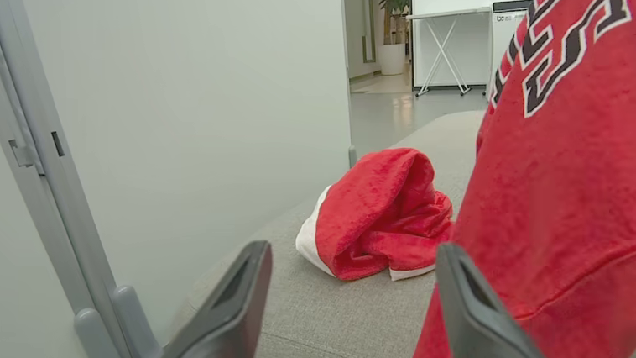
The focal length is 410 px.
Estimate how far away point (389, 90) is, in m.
4.288
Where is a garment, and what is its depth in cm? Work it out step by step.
Position in the image: (376, 228)
Endpoints: (348, 279), (423, 155)
Size in the image = √((423 - 348)² + (279 - 155)²) = 145 px
Actual size ≈ 14.3 cm
Distance = focal length × actual size / size in the image = 410 × 14.3 / 145 = 40.4 cm
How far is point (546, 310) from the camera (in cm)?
19.4
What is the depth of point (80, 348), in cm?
62.5
